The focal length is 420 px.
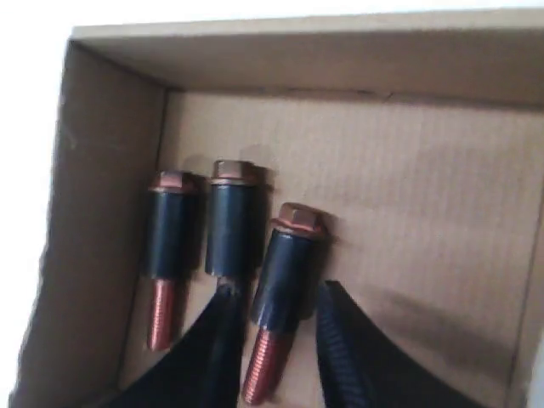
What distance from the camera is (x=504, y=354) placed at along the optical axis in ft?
0.43

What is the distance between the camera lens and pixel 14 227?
225 mm

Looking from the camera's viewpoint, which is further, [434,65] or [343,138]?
[343,138]

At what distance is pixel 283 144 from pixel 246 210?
0.098ft

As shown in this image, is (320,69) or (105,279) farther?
(105,279)

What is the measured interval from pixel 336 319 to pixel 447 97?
0.294 ft

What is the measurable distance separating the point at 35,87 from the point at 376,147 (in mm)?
185

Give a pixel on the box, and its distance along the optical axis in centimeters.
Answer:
[110,169], 16.0 centimeters

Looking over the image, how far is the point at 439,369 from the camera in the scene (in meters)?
0.14

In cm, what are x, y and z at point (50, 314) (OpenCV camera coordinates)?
(-7.7, 4.4, 14.4)

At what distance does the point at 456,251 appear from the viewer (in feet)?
0.45

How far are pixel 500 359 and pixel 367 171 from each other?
2.87 inches

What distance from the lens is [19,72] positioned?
0.23 metres

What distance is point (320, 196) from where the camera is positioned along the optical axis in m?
0.16

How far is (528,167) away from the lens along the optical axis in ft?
0.42

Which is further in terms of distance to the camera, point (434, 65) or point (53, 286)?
point (53, 286)

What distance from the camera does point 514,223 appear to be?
13.1 cm

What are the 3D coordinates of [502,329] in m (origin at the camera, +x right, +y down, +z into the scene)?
(0.072, 0.046, 0.132)
